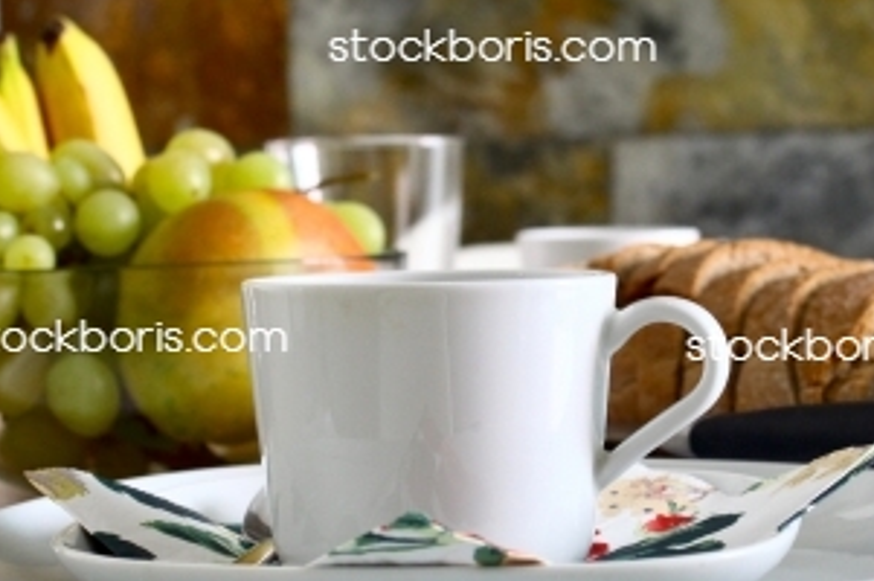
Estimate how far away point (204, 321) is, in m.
0.826
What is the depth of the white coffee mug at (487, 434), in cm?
53.2
